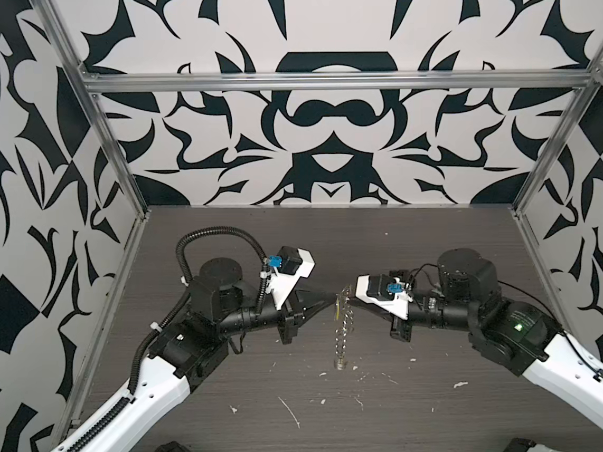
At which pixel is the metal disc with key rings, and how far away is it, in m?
(344, 324), 0.650 m
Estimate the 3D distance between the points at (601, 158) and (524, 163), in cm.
23.1
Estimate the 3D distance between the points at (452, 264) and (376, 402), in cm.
46.9
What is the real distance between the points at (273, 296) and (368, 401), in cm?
41.3
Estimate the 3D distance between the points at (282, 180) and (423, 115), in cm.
43.4
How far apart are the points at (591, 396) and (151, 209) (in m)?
1.181
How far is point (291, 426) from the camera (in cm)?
83.6
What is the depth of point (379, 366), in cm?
91.2
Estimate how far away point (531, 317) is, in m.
0.506
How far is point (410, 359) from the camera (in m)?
0.924
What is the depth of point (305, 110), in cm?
102.3
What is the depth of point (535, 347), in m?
0.478
